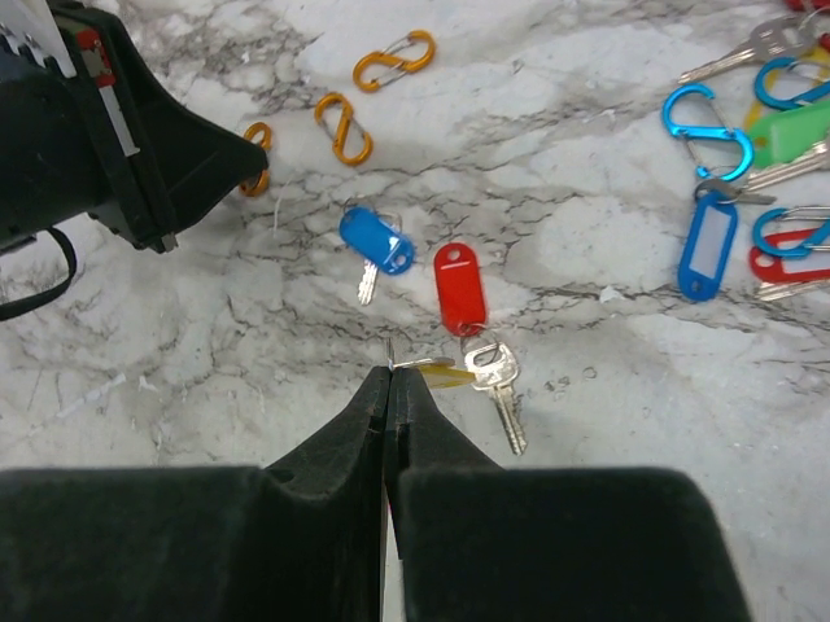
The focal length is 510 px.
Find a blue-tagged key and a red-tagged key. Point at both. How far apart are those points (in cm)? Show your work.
Blue-tagged key: pixel (376, 240), depth ≈ 27.3 cm
Red-tagged key: pixel (458, 288), depth ≈ 25.4 cm
Offset in the image plane ≈ 5.0 cm
Depth offset = 27.3 − 25.4 = 1.9 cm
Distance = √(offset in the image plane² + depth offset²) = √(5.0² + 1.9²) = 5.3 cm
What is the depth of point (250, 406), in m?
0.288
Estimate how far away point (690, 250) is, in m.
0.215
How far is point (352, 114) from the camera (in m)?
0.300
